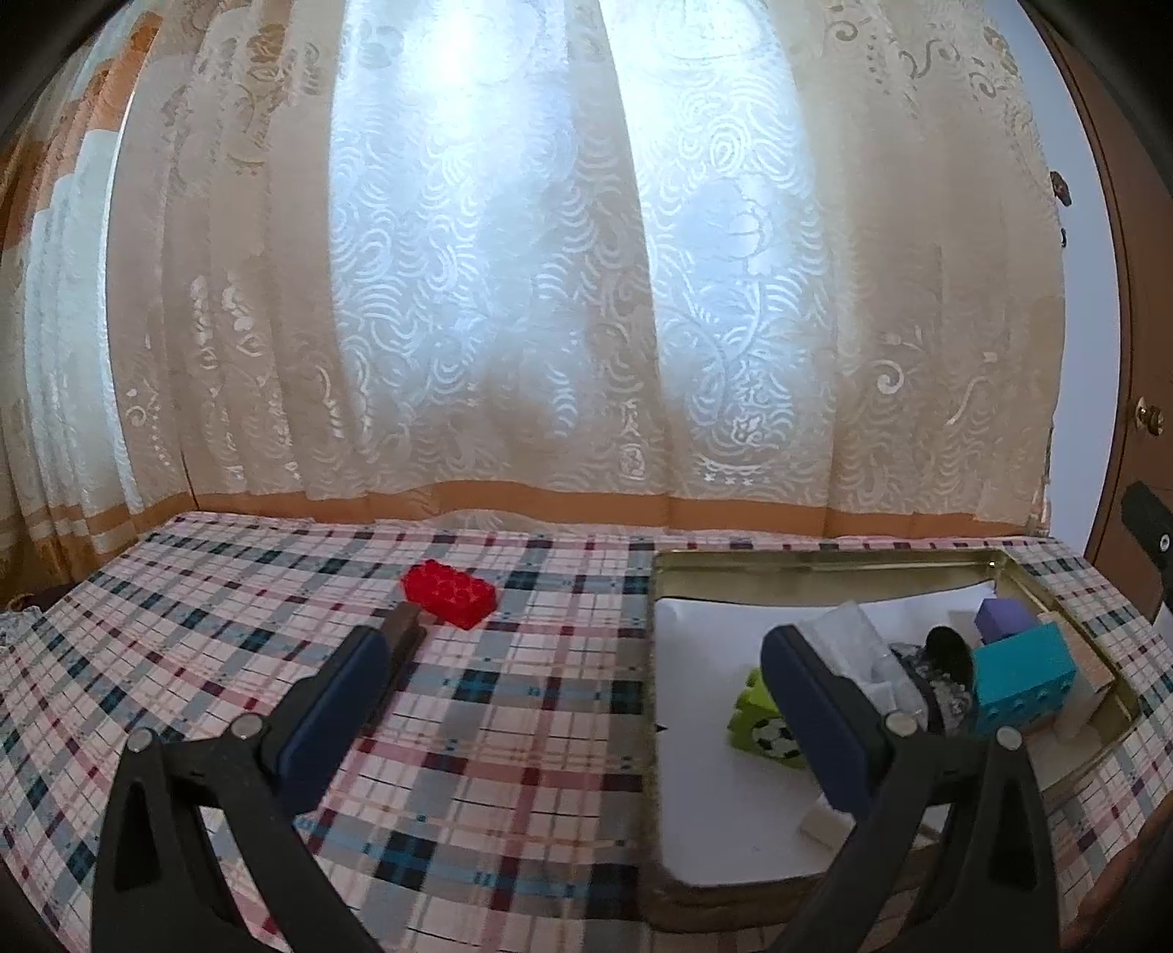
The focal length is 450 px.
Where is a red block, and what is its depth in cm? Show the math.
Location: (449, 594)
Edge pixels: (437, 617), (459, 570)
Size in the image = sqrt((459 - 437)^2 + (617 - 570)^2) = 52 px
Real size: about 3.5 cm
Depth = focal length * real size / size in the image = 450 * 3.5 / 52 = 30.3 cm
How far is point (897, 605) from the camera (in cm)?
24.6
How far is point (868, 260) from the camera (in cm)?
26.9
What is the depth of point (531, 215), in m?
0.29
